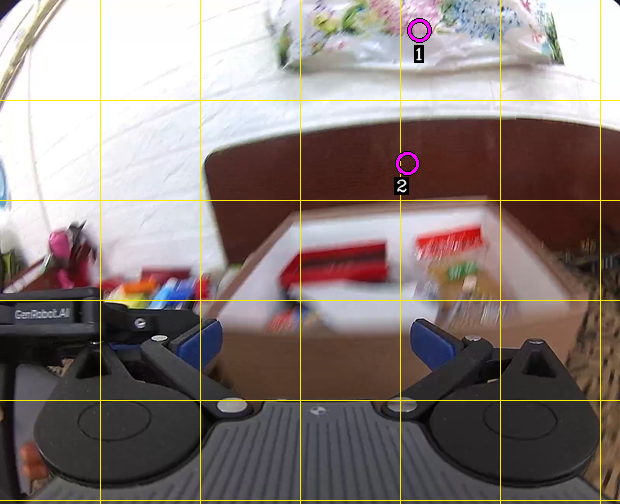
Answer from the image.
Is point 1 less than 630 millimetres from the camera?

yep

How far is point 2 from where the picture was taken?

~390 millimetres

